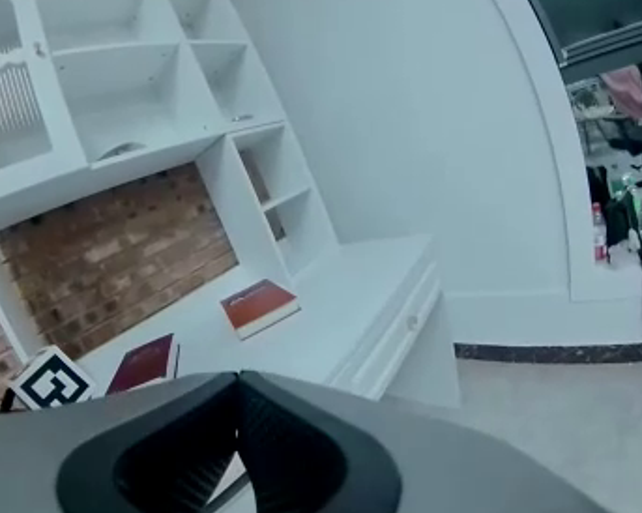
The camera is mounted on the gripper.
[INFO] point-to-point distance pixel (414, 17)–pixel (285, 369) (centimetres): 111.4
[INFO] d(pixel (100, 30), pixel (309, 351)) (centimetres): 118.8
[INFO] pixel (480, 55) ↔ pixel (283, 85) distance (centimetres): 79.2
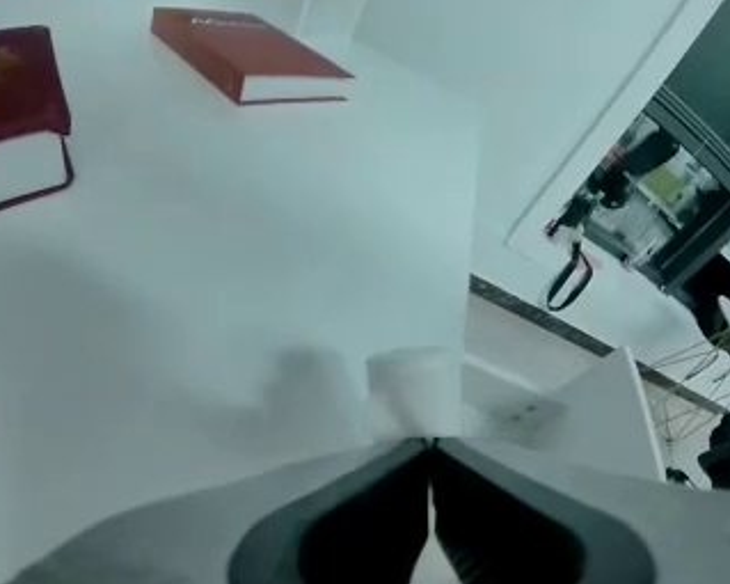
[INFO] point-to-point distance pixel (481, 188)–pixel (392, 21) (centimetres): 62.7
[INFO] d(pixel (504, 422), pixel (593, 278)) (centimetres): 115.3
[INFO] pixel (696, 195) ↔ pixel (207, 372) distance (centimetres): 206.6
